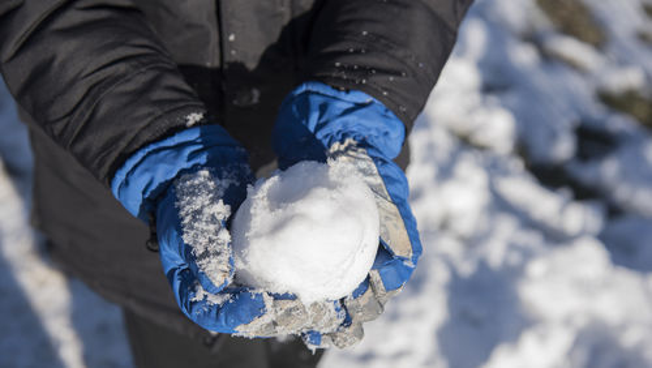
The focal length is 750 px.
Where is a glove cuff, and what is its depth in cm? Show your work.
Position in the image: (171, 165)
Edges: (114, 195), (230, 136)
Size in the image = √((230 - 114)² + (195 - 136)²) = 130 px
True size ≈ 10.3 cm
Distance = focal length × true size / size in the image = 750 × 10.3 / 130 = 59.4 cm
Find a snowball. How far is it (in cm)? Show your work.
Position in the image: (307, 232)
Edges: (235, 264), (374, 202)
Size in the image = √((374 - 235)² + (264 - 202)²) = 152 px
True size ≈ 11.5 cm
Distance = focal length × true size / size in the image = 750 × 11.5 / 152 = 56.7 cm
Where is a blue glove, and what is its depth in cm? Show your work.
Position in the image: (372, 155)
Edges: (330, 88), (382, 309)
Size in the image = √((382 - 330)² + (309 - 88)²) = 227 px
True size ≈ 18.9 cm
Distance = focal length × true size / size in the image = 750 × 18.9 / 227 = 62.4 cm
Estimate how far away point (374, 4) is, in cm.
64.1
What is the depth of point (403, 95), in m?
0.636
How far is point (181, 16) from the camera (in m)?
0.616
